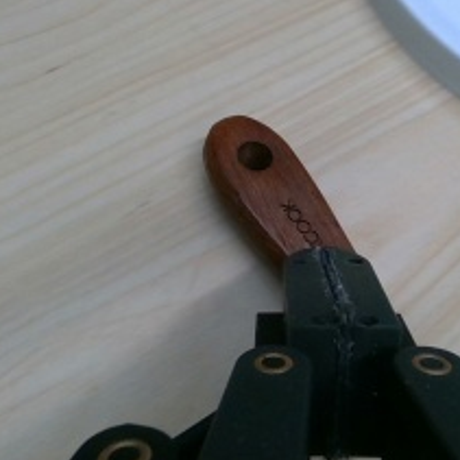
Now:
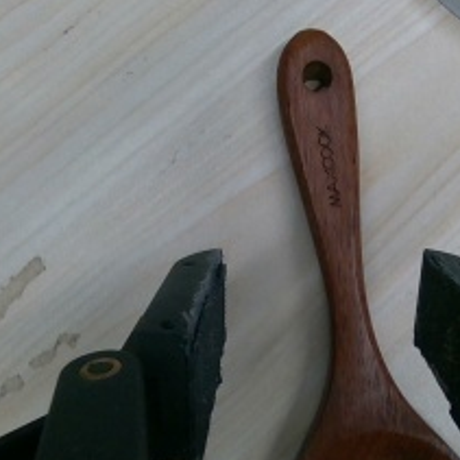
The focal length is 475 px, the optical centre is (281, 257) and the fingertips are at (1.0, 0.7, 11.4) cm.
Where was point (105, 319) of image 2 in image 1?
[12, 389]
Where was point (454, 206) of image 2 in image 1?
out of view
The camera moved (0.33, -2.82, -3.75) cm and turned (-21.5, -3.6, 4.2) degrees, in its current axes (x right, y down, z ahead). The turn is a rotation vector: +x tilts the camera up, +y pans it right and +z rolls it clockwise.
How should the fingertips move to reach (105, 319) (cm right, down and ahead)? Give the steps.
Match in image 1: (12, 389)
Lens distortion: small
Corrected for the turn = (12, 389) rotated by (21.5, 3.6, -4.2) degrees = (63, 223)
Shift in y = 223 - 319 = -96 px
Pixels from centre = 223 - 257 = -34 px
Depth = (focal length * move down - pixels from centre * move ahead) / shift = (475 * (-2.82) - (-34) * (-3.75)) / (-96) = (-1339.5 - 127.5) / (-96) = -1467 / (-96) = 15.3 cm
Right of the camera = (x - centre x) * depth / focal length = (105 - 281) * 15.3 / 475 = -5.7 cm
Down from the camera = (y - centre y) * depth / focal length = (319 - 257) * 15.3 / 475 = 2.0 cm
Offset = (right, down, depth) - fingertips = (-5.7, 2.0, 15.3) - (1.0, 0.7, 11.4) = (-6.7, 1.3, 3.9) cm
Between the fingers? no
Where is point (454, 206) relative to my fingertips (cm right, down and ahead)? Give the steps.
Match in image 1: out of view, so can't triangulate
Estimated depth ≈ 15.6 cm
Right of the camera = (x - centre x) * depth / focal length = (454 - 281) * 15.6 / 475 = 5.7 cm
Down from the camera = (y - centre y) * depth / focal length = (206 - 257) * 15.6 / 475 = -1.7 cm
Offset = (right, down, depth) - fingertips = (5.7, -1.7, 15.6) - (1.0, 0.7, 11.4) = (4.7, -2.4, 4.2) cm
Between the fingers? no
